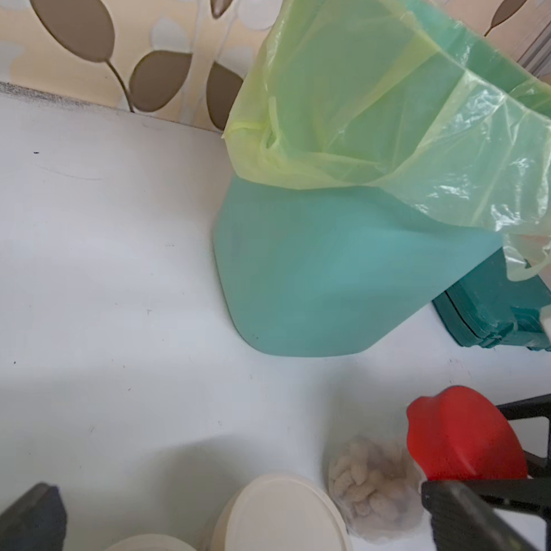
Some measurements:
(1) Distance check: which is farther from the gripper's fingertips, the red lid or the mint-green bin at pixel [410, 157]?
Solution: the red lid
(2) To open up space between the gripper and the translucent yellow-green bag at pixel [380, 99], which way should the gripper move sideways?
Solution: left
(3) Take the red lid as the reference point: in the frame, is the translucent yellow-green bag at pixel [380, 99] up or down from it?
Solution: up
